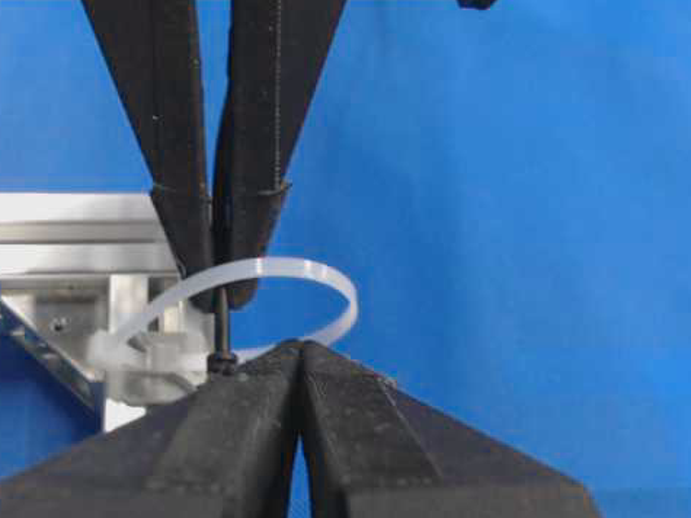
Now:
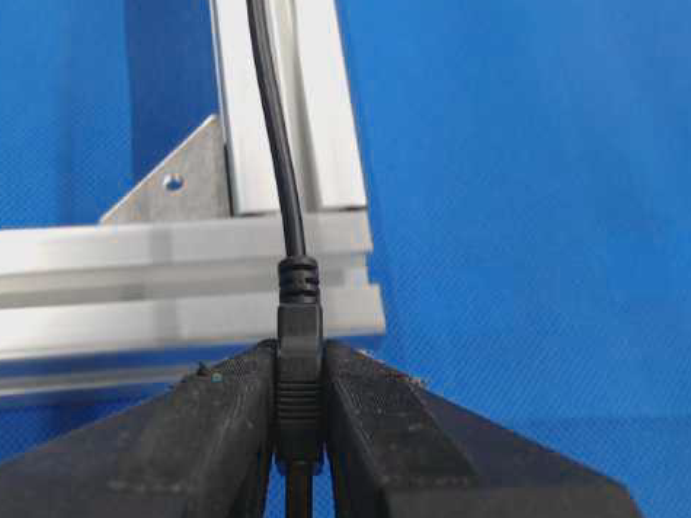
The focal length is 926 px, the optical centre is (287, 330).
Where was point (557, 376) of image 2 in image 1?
out of view
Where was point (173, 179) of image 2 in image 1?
out of view
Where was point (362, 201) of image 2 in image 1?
out of view
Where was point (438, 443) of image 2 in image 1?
on the gripper
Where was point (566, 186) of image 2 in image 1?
out of view
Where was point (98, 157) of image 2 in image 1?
out of view
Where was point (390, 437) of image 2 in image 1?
on the gripper
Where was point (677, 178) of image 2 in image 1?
out of view
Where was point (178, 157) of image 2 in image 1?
out of view
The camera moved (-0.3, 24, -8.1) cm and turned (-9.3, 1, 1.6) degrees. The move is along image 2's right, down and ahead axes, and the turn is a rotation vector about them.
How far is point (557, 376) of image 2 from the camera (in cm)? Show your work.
In image 1: out of view, so can't triangulate
Estimated depth ≈ 21.8 cm
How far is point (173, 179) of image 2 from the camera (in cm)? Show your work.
In image 1: out of view, so can't triangulate
Estimated depth ≈ 20.0 cm
